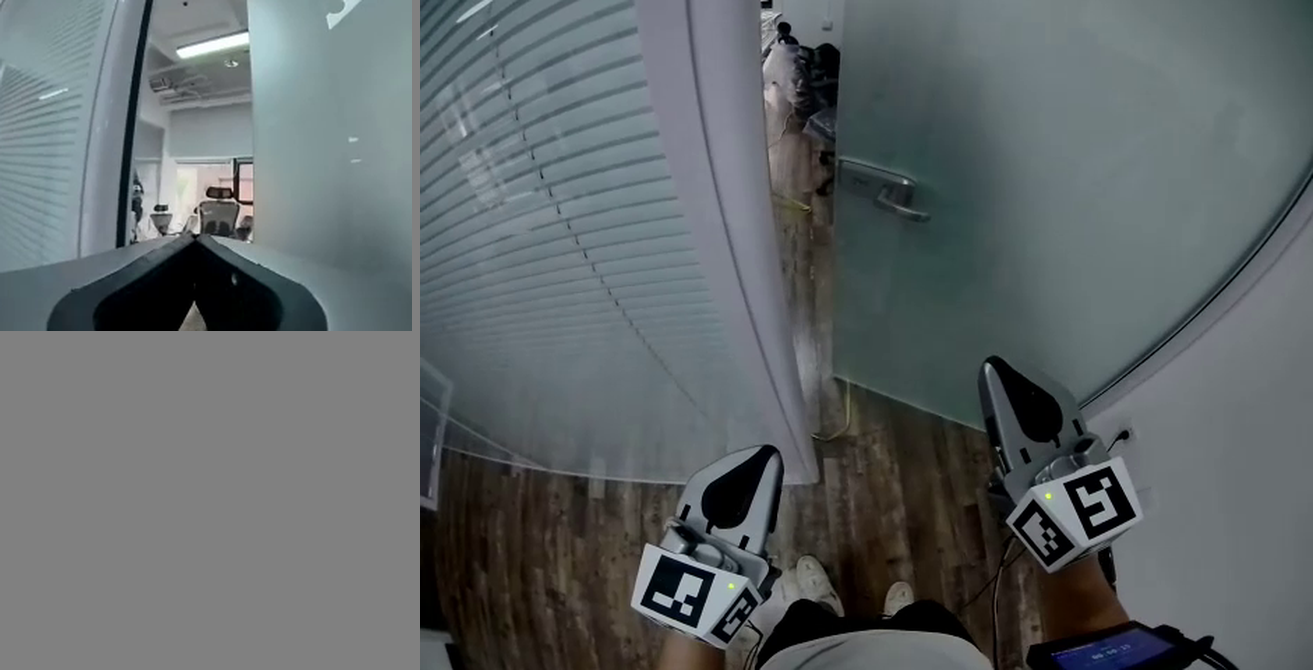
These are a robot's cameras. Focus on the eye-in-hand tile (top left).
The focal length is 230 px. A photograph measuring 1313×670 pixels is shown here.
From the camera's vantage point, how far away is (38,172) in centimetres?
38.8

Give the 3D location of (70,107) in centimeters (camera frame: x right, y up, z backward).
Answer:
(-24.4, 9.9, -36.0)

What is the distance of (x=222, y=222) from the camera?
2.438m

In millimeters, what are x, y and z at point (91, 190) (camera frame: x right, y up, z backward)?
(-154, -38, -293)

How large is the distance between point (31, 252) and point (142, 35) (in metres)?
0.464

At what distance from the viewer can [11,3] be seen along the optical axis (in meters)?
0.812

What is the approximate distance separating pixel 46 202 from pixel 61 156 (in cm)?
9.2

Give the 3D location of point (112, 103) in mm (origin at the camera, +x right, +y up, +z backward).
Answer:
(-134, 85, -302)

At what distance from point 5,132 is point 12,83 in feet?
0.565

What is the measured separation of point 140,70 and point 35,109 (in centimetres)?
30.5

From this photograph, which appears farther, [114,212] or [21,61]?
[21,61]

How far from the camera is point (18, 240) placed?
15.89 inches

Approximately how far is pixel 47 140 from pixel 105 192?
212 mm

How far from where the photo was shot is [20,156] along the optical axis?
43.7cm

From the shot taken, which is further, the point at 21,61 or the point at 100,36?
the point at 21,61

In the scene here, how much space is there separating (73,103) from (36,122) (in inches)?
5.89

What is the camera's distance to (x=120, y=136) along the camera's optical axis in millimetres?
306

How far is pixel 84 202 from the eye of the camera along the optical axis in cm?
29.9

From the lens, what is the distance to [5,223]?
1.456 feet

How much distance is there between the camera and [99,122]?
30.0 centimetres
